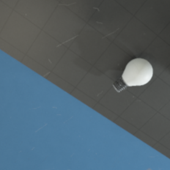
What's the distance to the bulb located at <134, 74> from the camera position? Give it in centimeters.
24.1
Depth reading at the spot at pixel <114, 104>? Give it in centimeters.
29.0
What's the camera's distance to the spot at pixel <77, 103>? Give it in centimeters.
29.2
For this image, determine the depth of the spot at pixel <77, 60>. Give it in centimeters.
26.4
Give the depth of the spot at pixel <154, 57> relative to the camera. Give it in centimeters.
26.2
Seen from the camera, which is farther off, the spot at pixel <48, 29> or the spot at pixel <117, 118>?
spot at pixel <117, 118>
